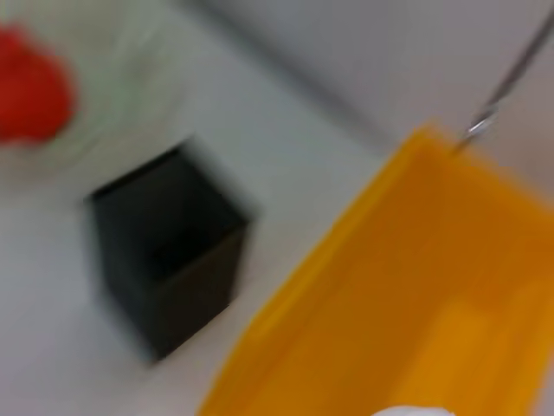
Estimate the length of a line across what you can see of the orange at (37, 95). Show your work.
Physical span ≈ 7.5 cm
Edge pixels: (37, 46), (37, 141)
Apparent span = 141 - 46 = 95 px
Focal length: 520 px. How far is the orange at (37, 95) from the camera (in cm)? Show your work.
Distance from the camera = focal length · physical span / apparent span = 520 · 7.5 / 95 = 41.1 cm
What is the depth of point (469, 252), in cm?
43.7
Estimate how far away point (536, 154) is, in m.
0.462
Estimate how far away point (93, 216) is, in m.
0.303
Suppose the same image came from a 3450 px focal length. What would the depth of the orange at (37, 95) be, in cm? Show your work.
Distance from the camera = focal length · physical span / apparent span = 3450 · 7.5 / 95 = 272.4 cm
